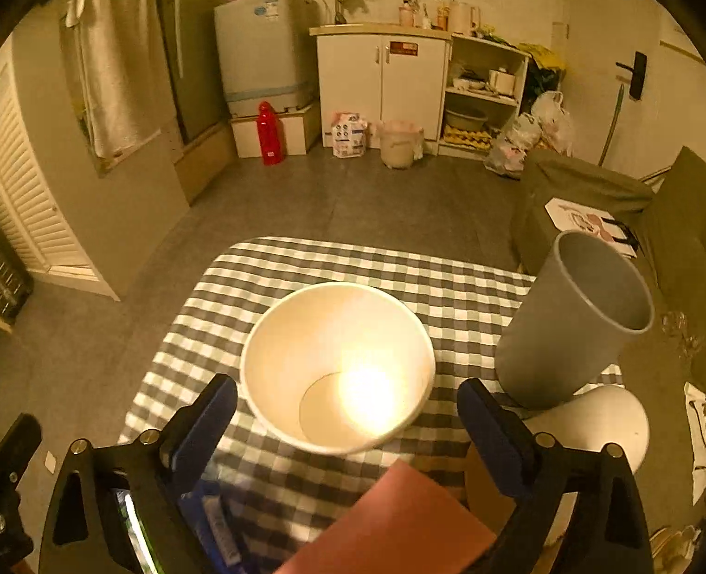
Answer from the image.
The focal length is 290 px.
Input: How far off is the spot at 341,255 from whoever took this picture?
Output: 251 mm
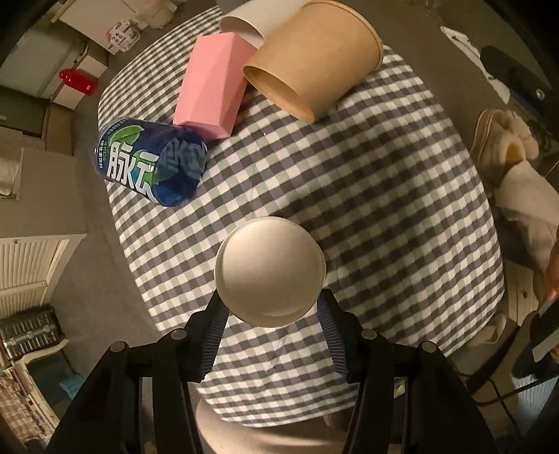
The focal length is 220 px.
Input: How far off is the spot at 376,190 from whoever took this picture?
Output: 162 mm
